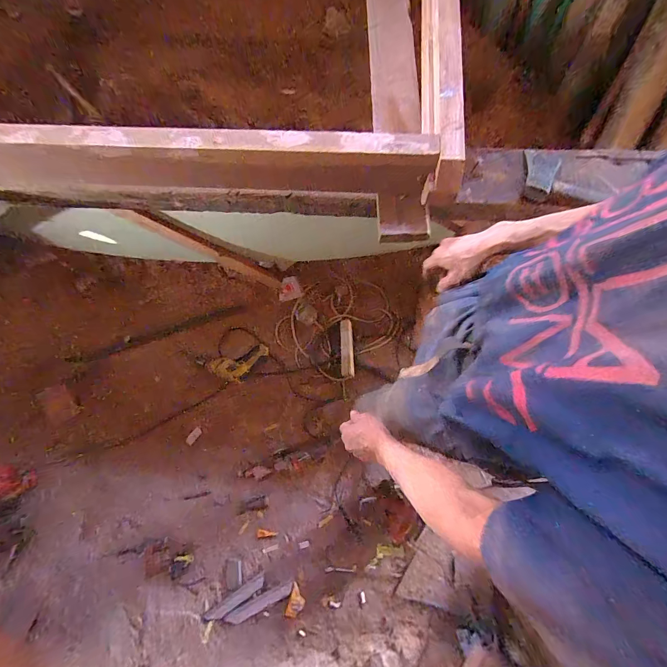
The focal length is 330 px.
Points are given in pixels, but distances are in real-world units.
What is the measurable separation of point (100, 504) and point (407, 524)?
1187 millimetres

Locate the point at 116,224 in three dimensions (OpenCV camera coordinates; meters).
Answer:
(-0.729, -0.368, 1.107)

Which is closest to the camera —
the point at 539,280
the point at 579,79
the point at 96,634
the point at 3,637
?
the point at 539,280

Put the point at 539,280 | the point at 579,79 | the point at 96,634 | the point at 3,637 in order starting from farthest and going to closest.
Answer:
the point at 96,634 > the point at 3,637 > the point at 579,79 > the point at 539,280

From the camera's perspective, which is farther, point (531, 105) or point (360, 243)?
point (360, 243)

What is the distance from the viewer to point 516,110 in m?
0.649

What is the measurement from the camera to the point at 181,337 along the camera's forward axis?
1.373 meters

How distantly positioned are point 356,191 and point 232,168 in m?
0.235

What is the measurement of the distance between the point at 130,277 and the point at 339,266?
0.825 m

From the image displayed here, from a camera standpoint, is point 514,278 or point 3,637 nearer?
point 514,278

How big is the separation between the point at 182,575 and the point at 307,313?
43.86 inches

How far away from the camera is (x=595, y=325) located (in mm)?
242

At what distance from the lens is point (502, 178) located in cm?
66.8

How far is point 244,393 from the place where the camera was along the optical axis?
1364mm

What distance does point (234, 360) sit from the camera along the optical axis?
4.685ft

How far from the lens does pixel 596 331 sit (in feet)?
0.785

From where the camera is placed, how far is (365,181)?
606mm

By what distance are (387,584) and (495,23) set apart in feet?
5.122

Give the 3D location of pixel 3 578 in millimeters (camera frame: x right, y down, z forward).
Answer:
(-1127, 838, 1125)

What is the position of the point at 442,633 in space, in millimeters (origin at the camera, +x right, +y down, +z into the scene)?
(350, 963, 1058)

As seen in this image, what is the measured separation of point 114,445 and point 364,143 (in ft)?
4.705

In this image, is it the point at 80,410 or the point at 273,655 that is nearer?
the point at 273,655

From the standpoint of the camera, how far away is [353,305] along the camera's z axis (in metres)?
1.438
